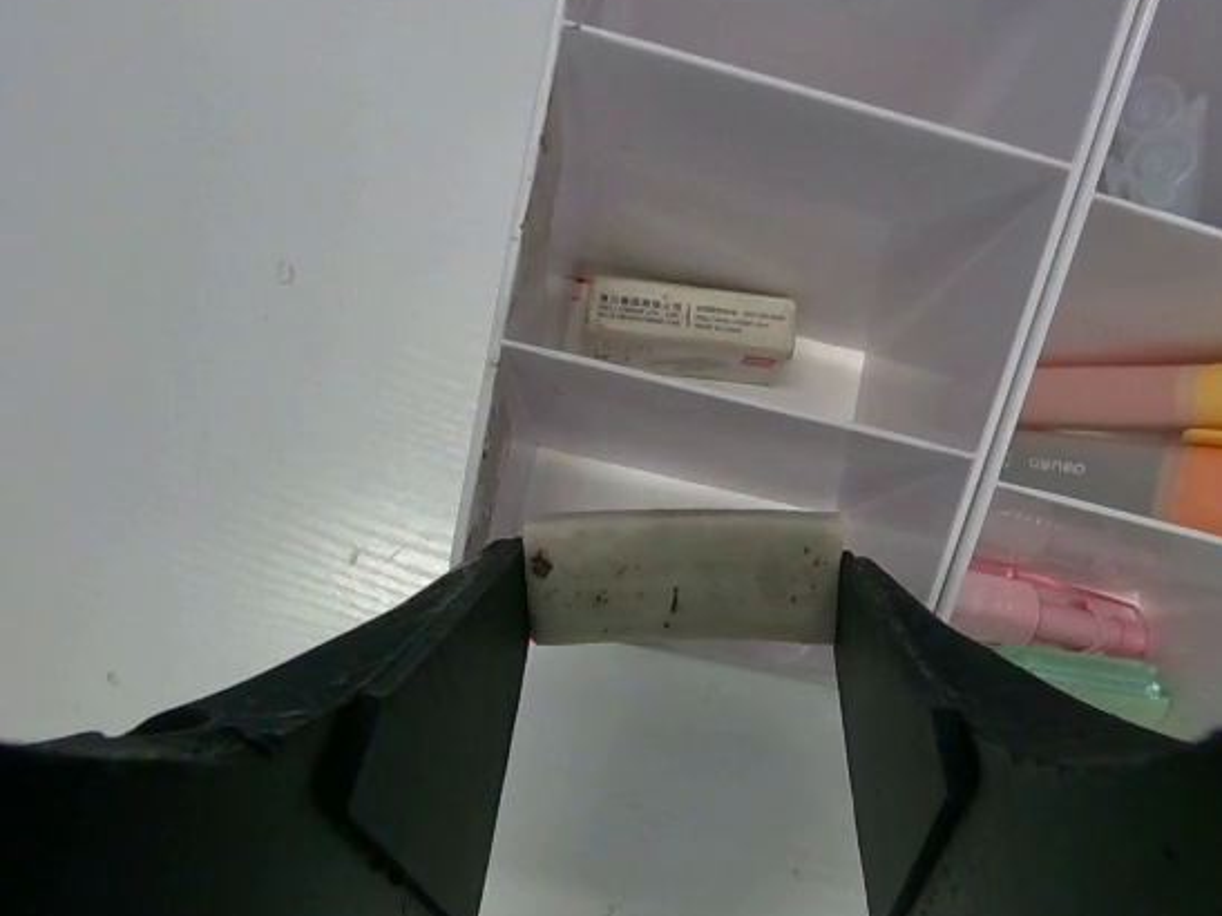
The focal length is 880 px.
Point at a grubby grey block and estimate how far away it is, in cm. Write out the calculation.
Pixel: (686, 575)
Opposite edges: (683, 510), (683, 640)
Size in pixels = 640 − 510 = 130 px
Real size ≈ 2.1 cm
Distance from the camera = focal length × real size / size in pixels = 880 × 2.1 / 130 = 14.2 cm
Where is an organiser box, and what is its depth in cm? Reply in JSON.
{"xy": [519, 334], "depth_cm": 17.2}
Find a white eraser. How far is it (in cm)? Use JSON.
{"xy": [682, 322], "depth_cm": 22.4}
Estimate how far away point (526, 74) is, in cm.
26.5
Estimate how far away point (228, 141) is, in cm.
24.8
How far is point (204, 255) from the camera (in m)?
0.24
